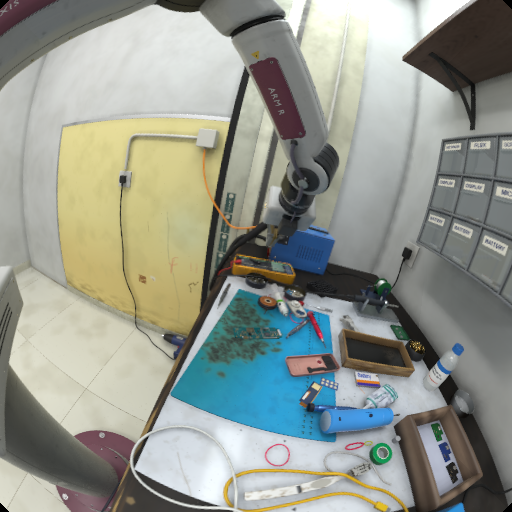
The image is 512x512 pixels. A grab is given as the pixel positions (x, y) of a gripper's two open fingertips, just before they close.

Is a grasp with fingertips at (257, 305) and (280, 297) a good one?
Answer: No

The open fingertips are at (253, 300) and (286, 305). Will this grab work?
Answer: Yes

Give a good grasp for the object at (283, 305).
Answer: [[253, 299], [285, 302]]

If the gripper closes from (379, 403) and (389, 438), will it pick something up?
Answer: No

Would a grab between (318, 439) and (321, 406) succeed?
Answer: No

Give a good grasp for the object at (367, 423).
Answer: [[343, 403], [358, 446]]

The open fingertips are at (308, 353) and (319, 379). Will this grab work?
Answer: Yes

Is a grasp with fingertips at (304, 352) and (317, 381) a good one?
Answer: Yes

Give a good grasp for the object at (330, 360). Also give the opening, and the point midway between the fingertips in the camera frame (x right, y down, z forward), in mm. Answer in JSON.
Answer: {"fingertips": [[306, 352], [319, 380]], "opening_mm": 66, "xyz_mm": [101, 195, 337]}

